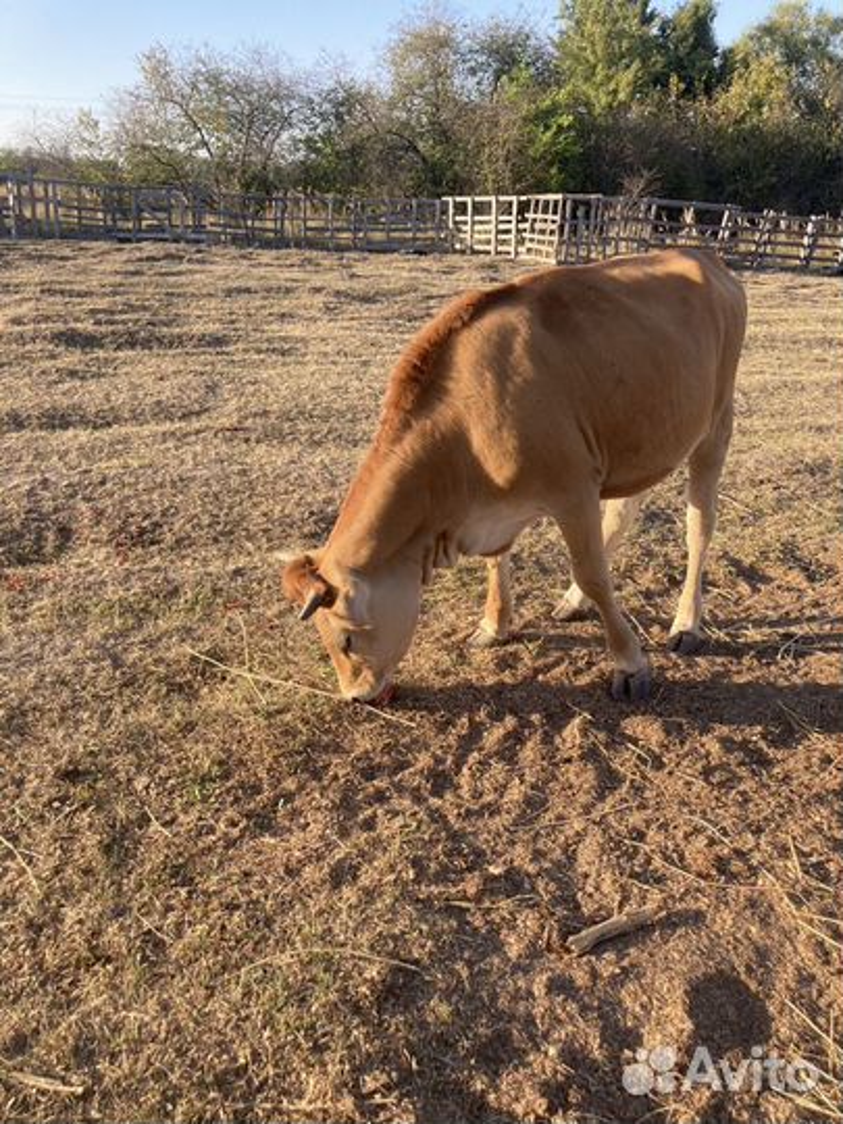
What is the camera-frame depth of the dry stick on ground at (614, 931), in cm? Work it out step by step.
Edges: (566, 950), (658, 909)
Physical size across the view: about 33.6 cm
Apparent size = sqrt((658 - 566)^2 + (950 - 909)^2) = 101 px
Focal length: about 940 px
Depth = focal length * physical size / apparent size = 940 * 33.6 / 101 = 312.7 cm
